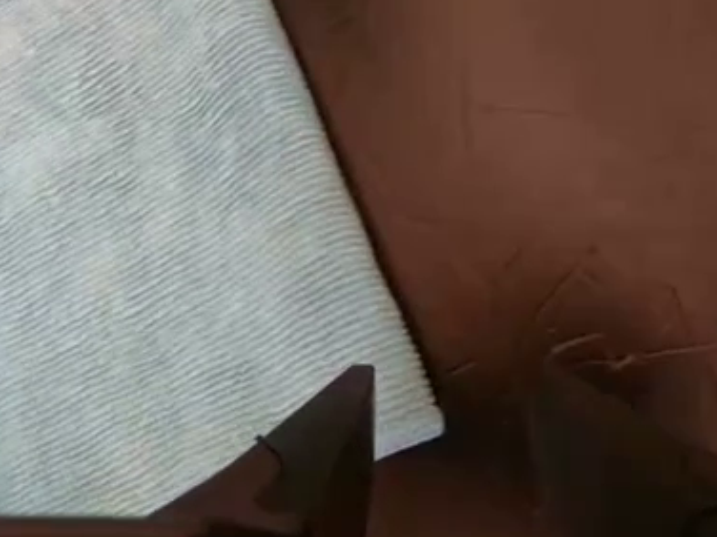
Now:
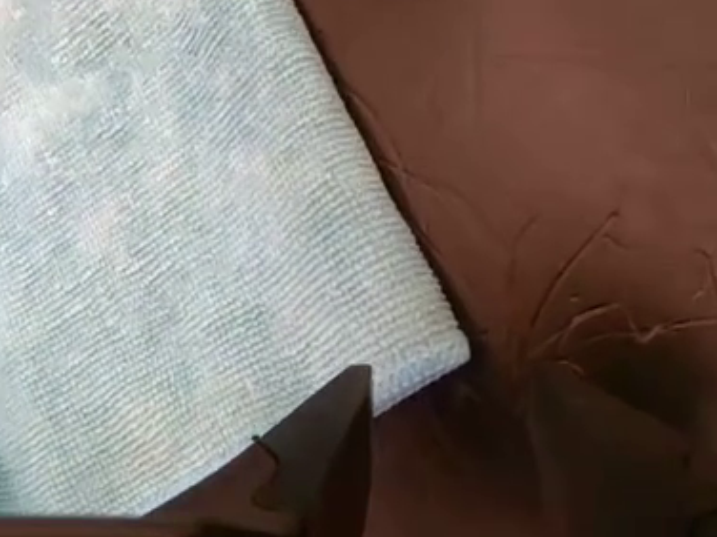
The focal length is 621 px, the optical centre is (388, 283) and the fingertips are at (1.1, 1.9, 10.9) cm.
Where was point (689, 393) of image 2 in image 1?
[659, 415]
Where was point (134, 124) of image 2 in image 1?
[138, 173]
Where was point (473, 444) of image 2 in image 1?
[460, 466]
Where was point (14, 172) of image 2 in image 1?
[16, 206]
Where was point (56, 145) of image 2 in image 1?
[59, 185]
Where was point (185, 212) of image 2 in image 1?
[183, 264]
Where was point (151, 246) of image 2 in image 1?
[148, 293]
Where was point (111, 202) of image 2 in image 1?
[111, 246]
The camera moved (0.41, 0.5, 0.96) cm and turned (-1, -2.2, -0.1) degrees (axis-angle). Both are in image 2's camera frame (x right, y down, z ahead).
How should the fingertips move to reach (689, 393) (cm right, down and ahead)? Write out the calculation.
Match in image 1: (659, 415)
Lens distortion: small, but the parallax is too slight for a reliable depth
Depth ~ 11.8 cm
Right of the camera = (x - centre x) * depth / focal length = (689 - 388) * 11.8 / 621 = 5.7 cm
Down from the camera = (y - centre y) * depth / focal length = (393 - 283) * 11.8 / 621 = 2.1 cm
From the fingertips = (right, down, depth) - fingertips = (5.7, 2.1, 11.8) - (1.1, 1.9, 10.9) = (4.6, 0.2, 0.9) cm
Between the fingers? maybe
